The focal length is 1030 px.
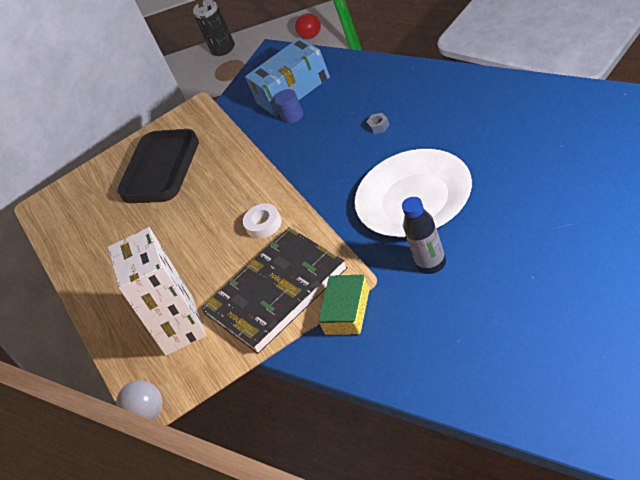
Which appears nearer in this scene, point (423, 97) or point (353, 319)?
point (353, 319)

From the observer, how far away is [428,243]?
1.504 m

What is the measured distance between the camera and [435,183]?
1.669 meters

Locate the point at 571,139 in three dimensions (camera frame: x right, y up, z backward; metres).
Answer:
(0.402, 0.160, -1.650)

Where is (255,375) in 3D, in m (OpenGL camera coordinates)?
(-0.162, -0.341, -2.598)

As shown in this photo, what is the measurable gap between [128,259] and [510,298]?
556mm

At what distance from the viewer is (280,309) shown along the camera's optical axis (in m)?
1.566

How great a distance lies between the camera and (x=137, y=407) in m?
1.473

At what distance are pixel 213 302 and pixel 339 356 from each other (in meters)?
0.238

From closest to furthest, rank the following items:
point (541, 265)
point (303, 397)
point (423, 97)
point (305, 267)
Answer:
point (541, 265) → point (305, 267) → point (423, 97) → point (303, 397)

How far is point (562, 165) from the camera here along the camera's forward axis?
5.310 feet

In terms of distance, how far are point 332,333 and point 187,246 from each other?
353mm

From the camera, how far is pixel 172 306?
60.42 inches

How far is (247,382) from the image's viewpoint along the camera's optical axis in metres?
2.590

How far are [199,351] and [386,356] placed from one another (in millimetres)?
300

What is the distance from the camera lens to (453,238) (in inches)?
62.42

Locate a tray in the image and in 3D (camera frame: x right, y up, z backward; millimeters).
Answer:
(158, 166), at (-298, 136, -1907)
